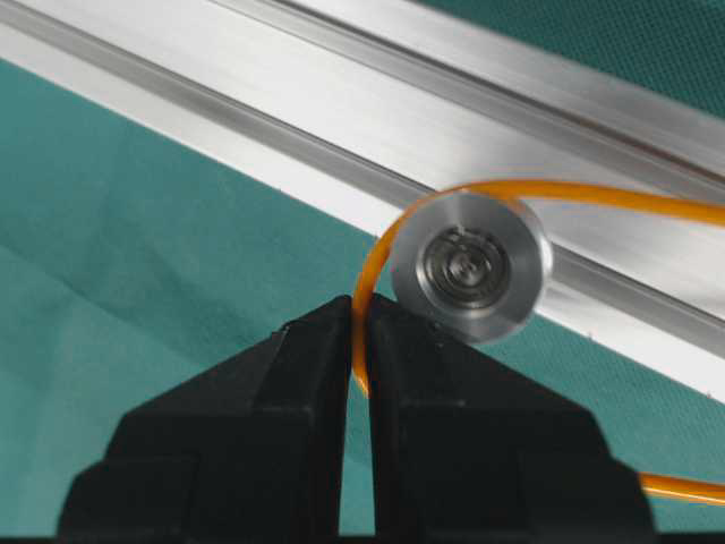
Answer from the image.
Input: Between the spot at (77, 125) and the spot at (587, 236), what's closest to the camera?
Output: The spot at (587, 236).
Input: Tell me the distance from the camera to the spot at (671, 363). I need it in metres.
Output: 0.18 metres.
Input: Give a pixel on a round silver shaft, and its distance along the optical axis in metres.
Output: (472, 266), 0.14 metres
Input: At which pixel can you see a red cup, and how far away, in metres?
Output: I can't find the red cup in this picture.
